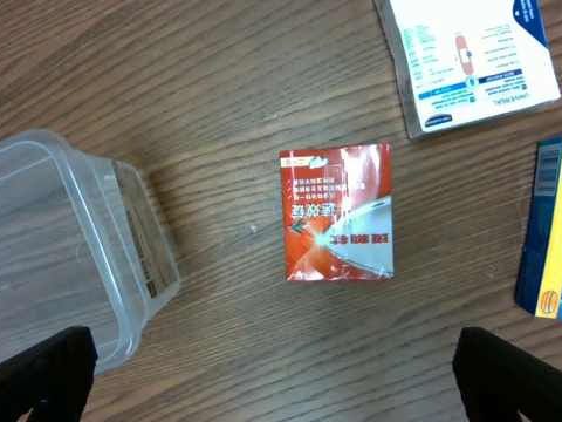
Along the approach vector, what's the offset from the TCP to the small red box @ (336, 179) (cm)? Roughly 15.7 centimeters.
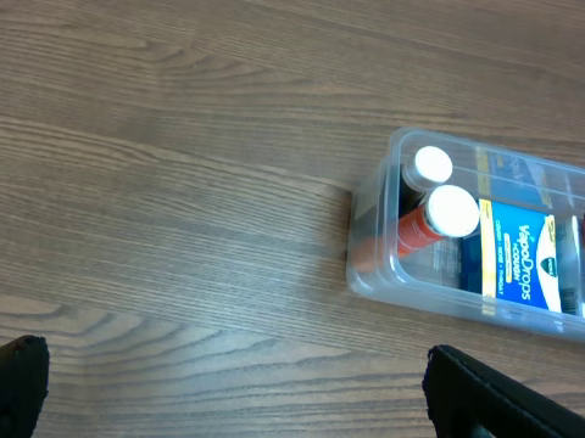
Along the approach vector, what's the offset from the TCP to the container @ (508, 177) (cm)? Roughly 25.8 centimeters.
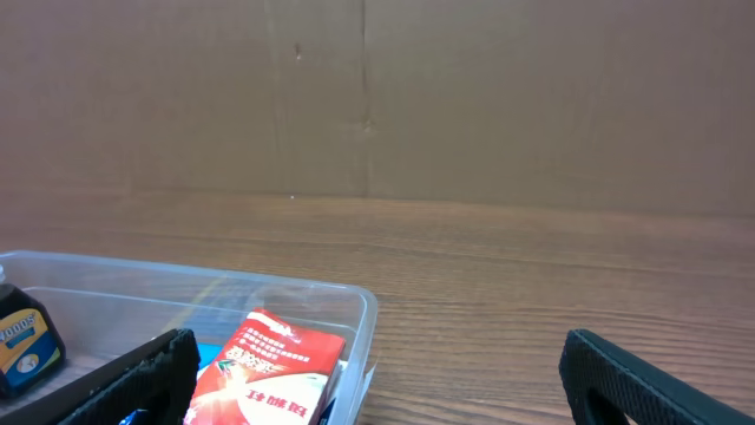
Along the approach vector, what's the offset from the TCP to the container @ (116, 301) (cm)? Roughly 18.0 centimeters.
